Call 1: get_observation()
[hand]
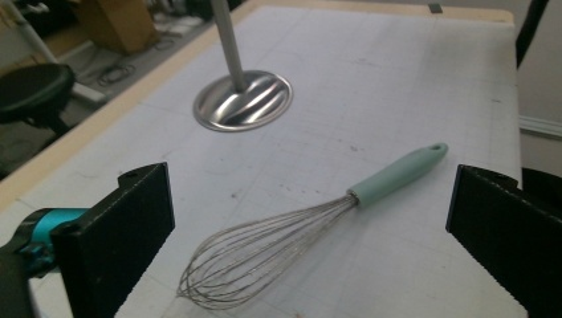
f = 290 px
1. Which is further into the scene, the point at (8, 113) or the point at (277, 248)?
The point at (8, 113).
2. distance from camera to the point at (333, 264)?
24.5 centimeters.
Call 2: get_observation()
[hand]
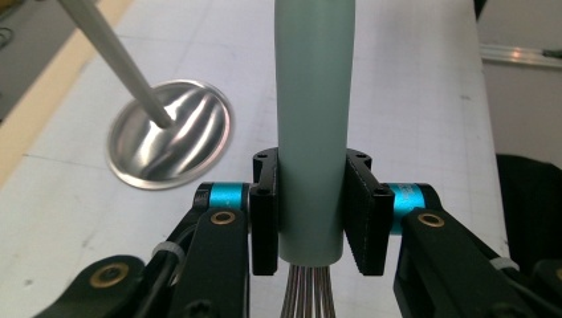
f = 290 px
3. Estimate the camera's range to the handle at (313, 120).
8.1 centimeters.
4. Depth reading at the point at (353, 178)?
8.4 centimeters.
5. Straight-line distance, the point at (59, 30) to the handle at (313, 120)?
186.5 centimeters.
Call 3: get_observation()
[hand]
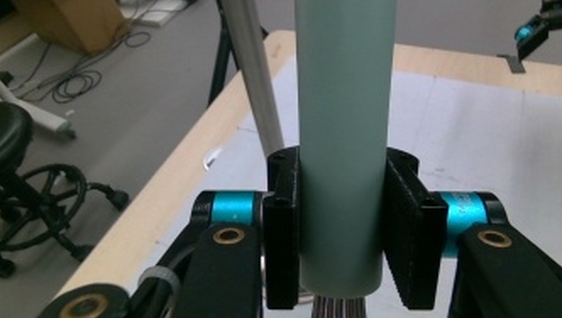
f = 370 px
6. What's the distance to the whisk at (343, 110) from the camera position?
8.1 centimeters.
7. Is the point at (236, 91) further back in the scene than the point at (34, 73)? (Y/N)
N.
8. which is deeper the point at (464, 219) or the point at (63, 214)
The point at (63, 214).
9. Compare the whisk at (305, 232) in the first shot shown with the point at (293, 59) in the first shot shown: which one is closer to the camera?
The whisk at (305, 232) in the first shot shown.
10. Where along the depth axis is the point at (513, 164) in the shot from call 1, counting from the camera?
29.4 centimeters.
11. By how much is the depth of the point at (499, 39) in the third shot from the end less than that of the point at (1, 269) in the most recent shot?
72.9 centimeters.
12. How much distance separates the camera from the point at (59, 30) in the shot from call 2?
143.0 centimeters.
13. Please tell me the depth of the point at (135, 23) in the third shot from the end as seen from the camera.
193.1 centimeters.
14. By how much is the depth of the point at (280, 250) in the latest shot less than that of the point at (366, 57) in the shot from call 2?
28.3 centimeters.
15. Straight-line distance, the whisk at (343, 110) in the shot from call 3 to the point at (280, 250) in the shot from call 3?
3.3 centimeters.
